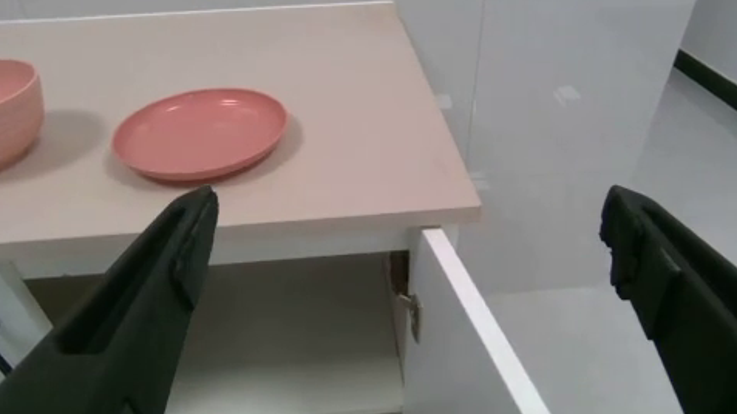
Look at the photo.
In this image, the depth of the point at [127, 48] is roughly 71.2 cm.
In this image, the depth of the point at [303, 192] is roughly 43.1 cm.
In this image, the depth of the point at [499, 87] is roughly 100.4 cm.
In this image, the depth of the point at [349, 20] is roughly 76.3 cm.
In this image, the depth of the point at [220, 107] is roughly 55.1 cm.
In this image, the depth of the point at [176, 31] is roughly 75.6 cm.
